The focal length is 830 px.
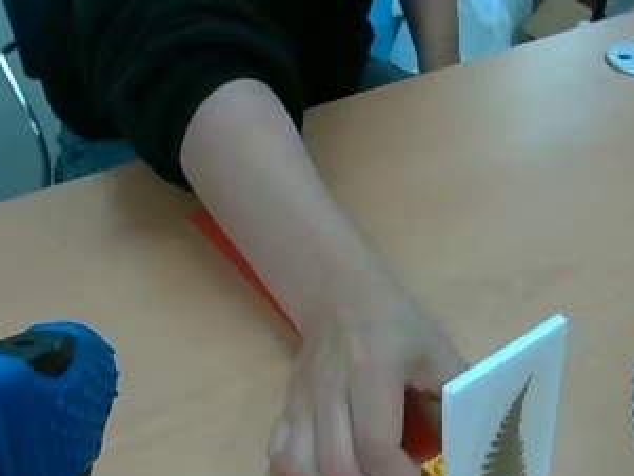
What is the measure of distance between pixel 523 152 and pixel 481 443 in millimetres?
381

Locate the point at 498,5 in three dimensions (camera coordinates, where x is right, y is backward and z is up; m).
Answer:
(0.449, -2.118, 0.573)

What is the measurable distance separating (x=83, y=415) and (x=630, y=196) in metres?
0.57

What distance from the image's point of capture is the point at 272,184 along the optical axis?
0.49 meters

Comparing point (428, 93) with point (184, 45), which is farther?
point (428, 93)

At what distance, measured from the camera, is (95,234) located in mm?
585

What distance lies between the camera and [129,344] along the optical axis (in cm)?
48.9

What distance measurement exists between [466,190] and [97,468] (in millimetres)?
343

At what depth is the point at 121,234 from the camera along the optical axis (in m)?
0.58

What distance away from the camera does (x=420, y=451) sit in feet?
1.36

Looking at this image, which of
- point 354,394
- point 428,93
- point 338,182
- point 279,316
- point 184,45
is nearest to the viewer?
point 354,394

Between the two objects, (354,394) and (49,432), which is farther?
(354,394)

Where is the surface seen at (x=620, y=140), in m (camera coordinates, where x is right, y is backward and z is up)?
(0.246, -0.682, 0.078)

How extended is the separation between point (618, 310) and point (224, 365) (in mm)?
242

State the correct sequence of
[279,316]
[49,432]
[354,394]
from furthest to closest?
[279,316] → [354,394] → [49,432]

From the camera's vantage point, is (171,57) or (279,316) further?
(171,57)

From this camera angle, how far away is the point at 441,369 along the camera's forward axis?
0.40 meters

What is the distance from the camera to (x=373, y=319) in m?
0.41

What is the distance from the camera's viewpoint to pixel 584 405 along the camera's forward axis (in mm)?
440

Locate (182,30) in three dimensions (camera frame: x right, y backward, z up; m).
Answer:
(-0.088, -0.558, 0.135)

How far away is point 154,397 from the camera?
45.3 cm

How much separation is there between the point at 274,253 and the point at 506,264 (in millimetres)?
166

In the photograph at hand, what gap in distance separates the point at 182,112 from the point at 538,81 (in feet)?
1.24
